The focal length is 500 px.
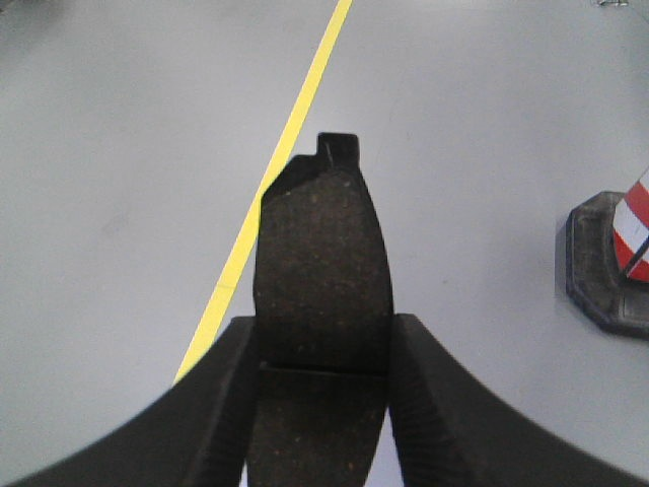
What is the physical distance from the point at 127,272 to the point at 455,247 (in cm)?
85.6

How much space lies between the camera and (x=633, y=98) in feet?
4.765

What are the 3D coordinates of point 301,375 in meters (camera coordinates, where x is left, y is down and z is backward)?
(0.005, 0.036, -0.122)

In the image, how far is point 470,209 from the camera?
1306 millimetres

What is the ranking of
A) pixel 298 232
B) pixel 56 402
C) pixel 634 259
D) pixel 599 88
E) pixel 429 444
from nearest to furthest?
pixel 429 444
pixel 298 232
pixel 634 259
pixel 56 402
pixel 599 88

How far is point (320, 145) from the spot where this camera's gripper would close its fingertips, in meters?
0.052

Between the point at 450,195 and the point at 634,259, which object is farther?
the point at 450,195

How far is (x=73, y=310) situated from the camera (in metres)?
1.295

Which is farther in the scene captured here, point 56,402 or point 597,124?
point 597,124

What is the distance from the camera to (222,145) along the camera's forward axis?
1580 millimetres

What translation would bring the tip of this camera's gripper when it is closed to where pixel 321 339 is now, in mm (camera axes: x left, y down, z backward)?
(1, -3, 0)

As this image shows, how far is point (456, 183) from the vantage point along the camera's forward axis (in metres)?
1.364

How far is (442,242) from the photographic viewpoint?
125.8 centimetres

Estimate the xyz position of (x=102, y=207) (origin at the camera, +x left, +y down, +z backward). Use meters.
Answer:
(0.655, -0.062, -1.496)

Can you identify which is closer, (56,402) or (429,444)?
(429,444)

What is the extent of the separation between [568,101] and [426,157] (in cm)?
45.9

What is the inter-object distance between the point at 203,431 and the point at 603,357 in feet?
3.823

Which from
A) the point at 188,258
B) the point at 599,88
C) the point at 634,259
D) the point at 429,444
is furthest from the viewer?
the point at 599,88

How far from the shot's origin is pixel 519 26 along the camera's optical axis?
1725 millimetres

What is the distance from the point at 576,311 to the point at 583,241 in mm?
164

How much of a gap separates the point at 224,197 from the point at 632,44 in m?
1.358

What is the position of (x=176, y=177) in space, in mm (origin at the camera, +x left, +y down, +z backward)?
(447, -155, -1527)

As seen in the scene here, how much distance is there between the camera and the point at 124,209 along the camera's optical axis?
4.854 ft

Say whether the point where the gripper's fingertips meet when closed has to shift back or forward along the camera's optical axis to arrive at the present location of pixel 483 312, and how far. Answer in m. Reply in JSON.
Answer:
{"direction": "forward", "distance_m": 1.014}

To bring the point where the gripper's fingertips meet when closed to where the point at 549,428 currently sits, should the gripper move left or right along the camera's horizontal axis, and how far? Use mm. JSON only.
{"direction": "right", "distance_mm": 436}

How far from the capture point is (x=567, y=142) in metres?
1.393

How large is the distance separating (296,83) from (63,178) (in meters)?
0.810
